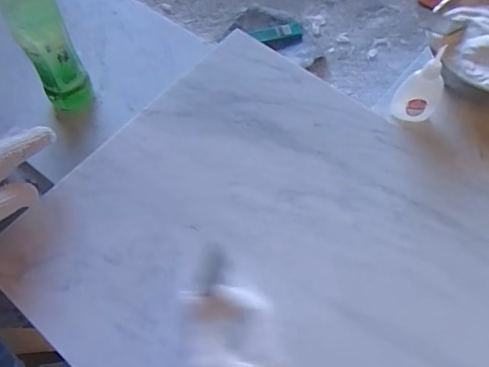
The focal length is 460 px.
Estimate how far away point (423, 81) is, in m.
0.452
